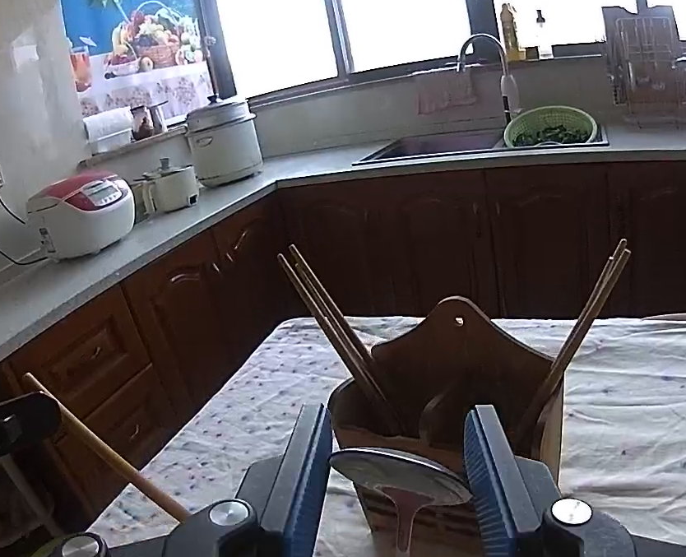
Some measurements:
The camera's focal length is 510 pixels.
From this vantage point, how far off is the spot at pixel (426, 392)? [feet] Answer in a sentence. The depth at the spot at pixel (426, 392) is 1.2 feet.
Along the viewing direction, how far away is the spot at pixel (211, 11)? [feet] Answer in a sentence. Along the camera's viewing axis, the spot at pixel (211, 11) is 7.6 feet out.
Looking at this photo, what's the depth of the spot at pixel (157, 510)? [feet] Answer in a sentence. In camera coordinates, the spot at pixel (157, 510) has a depth of 1.5 feet.
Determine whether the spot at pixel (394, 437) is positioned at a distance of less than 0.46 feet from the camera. no
